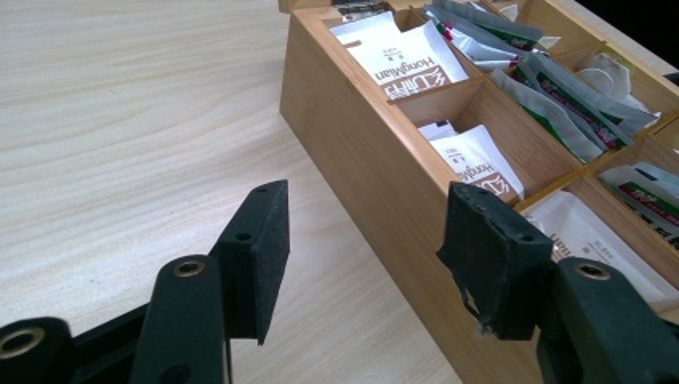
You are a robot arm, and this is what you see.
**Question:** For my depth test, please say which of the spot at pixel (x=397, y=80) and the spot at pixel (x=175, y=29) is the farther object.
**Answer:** The spot at pixel (x=175, y=29)

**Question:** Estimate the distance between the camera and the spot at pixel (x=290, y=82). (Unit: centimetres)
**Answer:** 21.7 centimetres

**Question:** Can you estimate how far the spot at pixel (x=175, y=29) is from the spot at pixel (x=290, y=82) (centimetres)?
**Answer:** 12.8 centimetres

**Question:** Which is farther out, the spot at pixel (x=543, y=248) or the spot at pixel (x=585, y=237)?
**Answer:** The spot at pixel (x=585, y=237)

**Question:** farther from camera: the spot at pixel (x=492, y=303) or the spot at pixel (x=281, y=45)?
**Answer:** The spot at pixel (x=281, y=45)

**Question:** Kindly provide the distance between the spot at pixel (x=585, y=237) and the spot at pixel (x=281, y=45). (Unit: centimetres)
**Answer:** 25.4 centimetres

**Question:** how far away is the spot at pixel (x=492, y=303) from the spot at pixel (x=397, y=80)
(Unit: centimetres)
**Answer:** 14.0 centimetres

